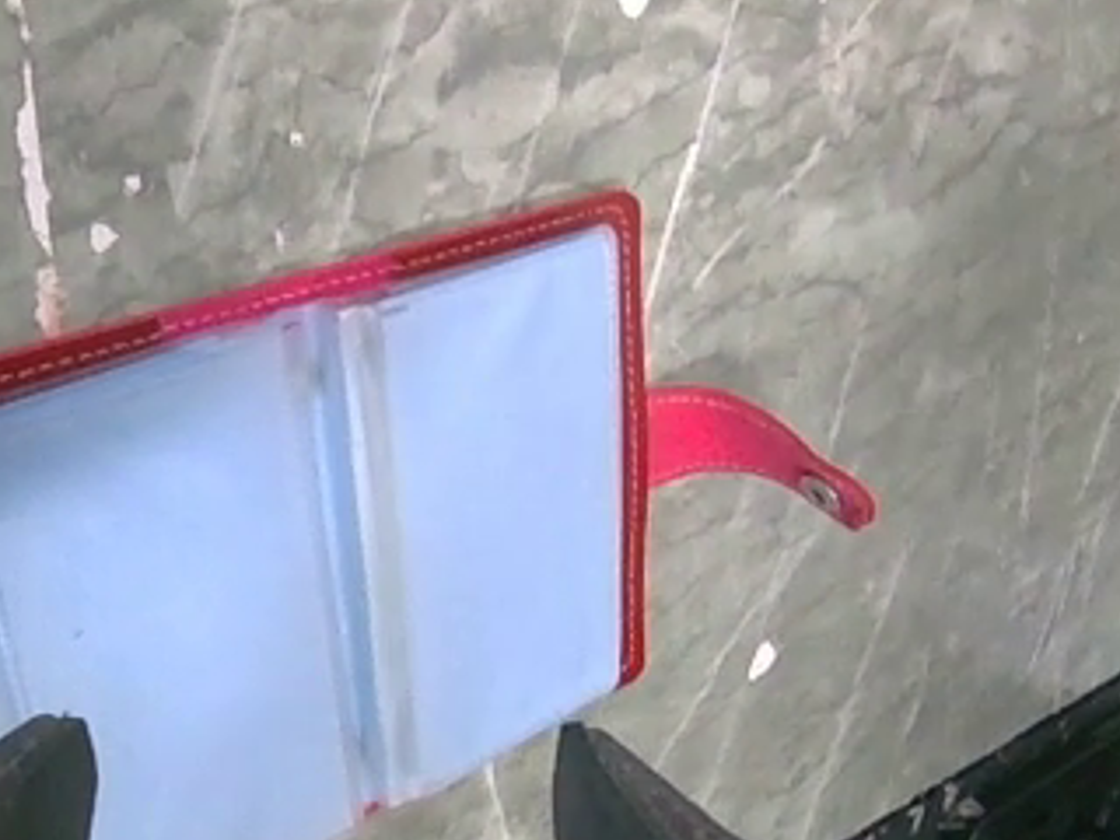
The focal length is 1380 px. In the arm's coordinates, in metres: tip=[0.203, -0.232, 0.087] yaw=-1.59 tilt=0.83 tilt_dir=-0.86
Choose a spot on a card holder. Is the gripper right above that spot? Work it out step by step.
Card holder: at (239, 596)
Going straight down, the gripper lands at: (97, 591)
Gap right in the picture: about 0.025 m
Gap up in the picture: about -0.008 m
Picture right, in the arm's axes = (cos(yaw), sin(yaw)) = (cos(-1.59), sin(-1.59)) = (-0.019, -1.000)
Picture up, in the arm's axes = (-sin(yaw), cos(yaw)) = (1.000, -0.019)
Move = gap right * picture right + gap up * picture up = 0.025 * (-0.019, -1.000) + (-0.008) * (1.000, -0.019) = (-0.008, -0.025) m
New position = tip + move = (0.203, -0.232) + (-0.008, -0.025) = (0.195, -0.257) m
Length of the move = sqrt((-0.008)^2 + (-0.025)^2) = 0.026 m
Lined up (within 0.02 m)? 0.026 >= 0.02, so no
